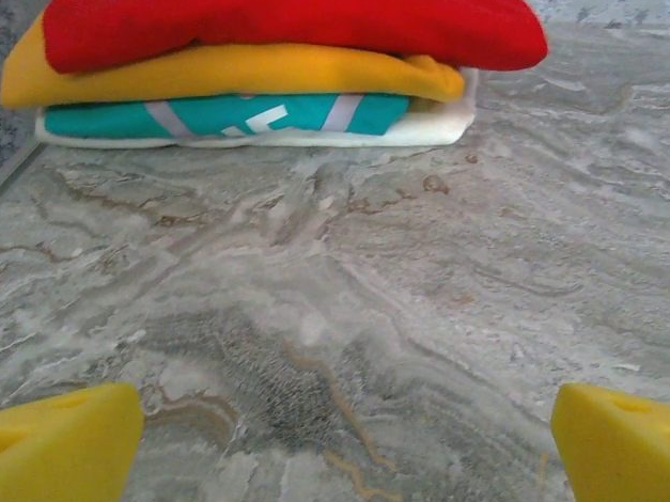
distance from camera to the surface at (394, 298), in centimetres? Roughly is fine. 18cm
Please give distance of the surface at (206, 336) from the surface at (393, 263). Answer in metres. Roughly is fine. 0.09m
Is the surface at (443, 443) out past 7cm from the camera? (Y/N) Y
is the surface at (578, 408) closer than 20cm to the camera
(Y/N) Y
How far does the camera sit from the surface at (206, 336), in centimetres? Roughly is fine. 17cm
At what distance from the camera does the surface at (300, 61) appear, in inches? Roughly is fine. 8in
